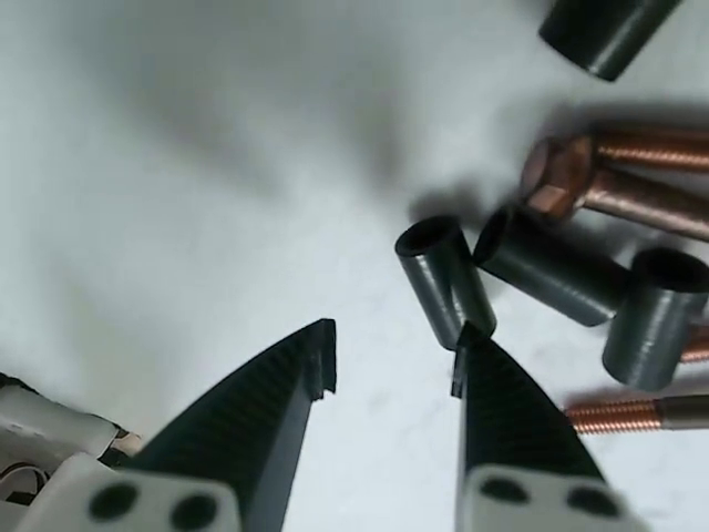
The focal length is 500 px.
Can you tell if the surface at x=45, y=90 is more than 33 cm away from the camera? no
